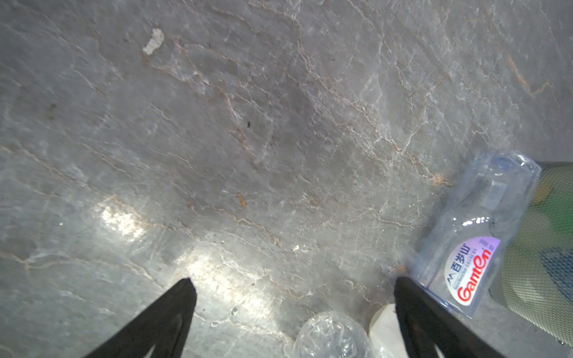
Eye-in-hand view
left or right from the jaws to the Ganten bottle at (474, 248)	right
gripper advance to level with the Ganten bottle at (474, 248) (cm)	7.0
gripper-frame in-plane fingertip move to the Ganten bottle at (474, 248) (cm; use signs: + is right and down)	[16.5, 4.6]
